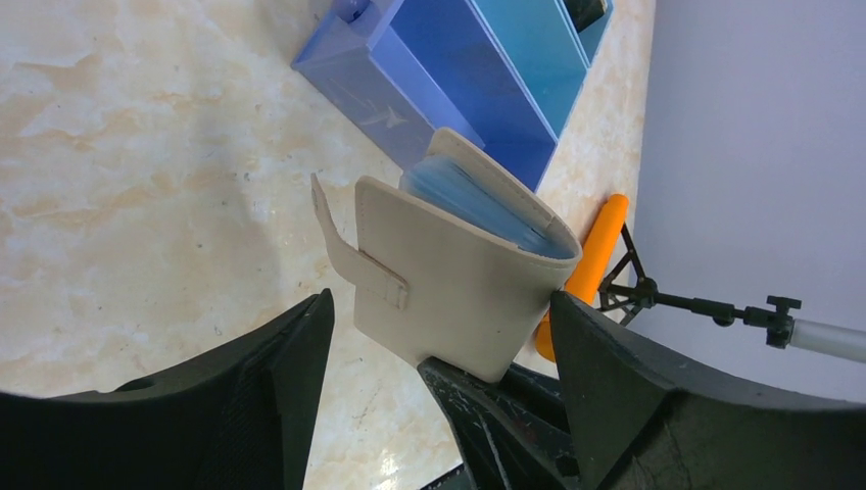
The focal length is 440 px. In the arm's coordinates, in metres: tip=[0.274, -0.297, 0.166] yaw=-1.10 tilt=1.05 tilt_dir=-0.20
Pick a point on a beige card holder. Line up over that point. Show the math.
Beige card holder: pixel (452, 293)
Where the gripper would land: (246, 256)
Error right in the picture ~ 0.015 m
Error up in the picture ~ -0.001 m
Picture right, in the arm's axes = (cos(yaw), sin(yaw)) = (cos(-1.10), sin(-1.10)) = (0.454, -0.891)
Picture up, in the arm's axes = (-sin(yaw), cos(yaw)) = (0.891, 0.454)
Move = error right * picture right + error up * picture up = 0.015 * (0.454, -0.891) + (-0.001) * (0.891, 0.454) = (0.006, -0.014) m
Target = tip + move = (0.274, -0.297) + (0.006, -0.014) = (0.280, -0.311) m
Length of the move = sqrt(0.006**2 + (-0.014)**2) = 0.015 m
Lined up before moving (within 0.02 m)? 0.015 < 0.02, so yes
